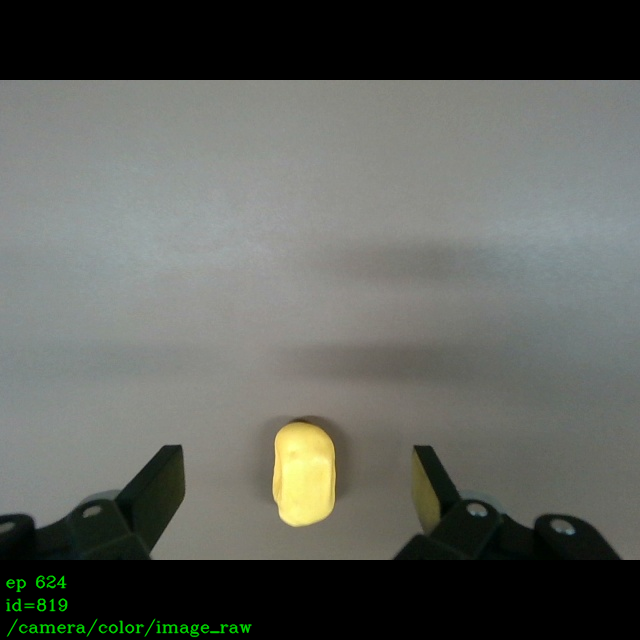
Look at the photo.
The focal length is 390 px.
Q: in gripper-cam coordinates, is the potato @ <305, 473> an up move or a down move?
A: Down.
